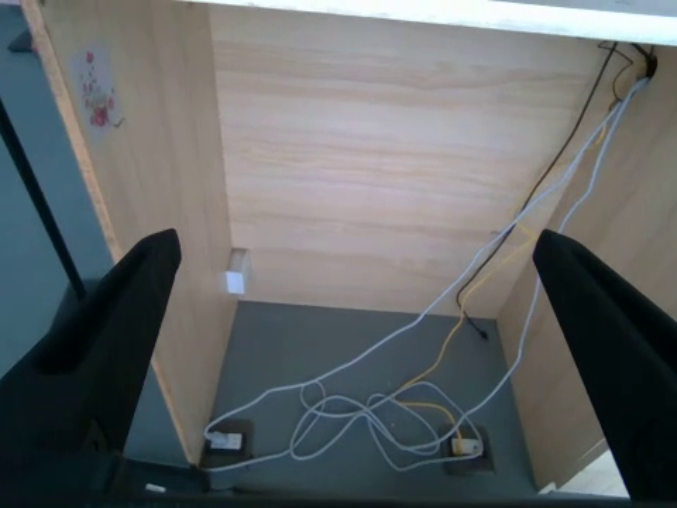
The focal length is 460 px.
- point (278, 323) distance from viewpoint (cm): 123.0
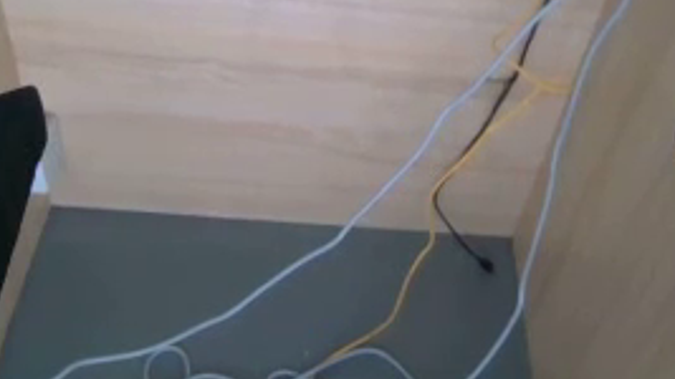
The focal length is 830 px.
- point (537, 360) distance from viewpoint (cm): 116.4
